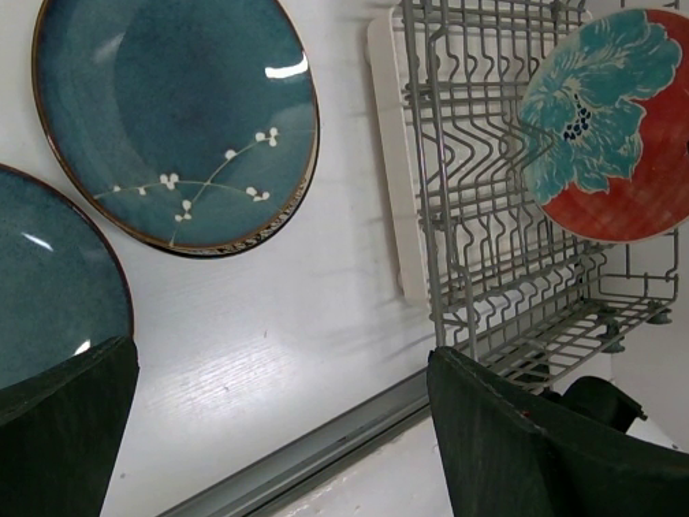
### A card covers exactly one half of the image, left or right. Which half must it be if the turquoise flower at column 621, row 58 is showing?
left

### If the photo were mistakenly rotated 180 degrees and then flipped top-to-bottom, which side of centre would the plate at column 174, row 92 be on, right or left?
right

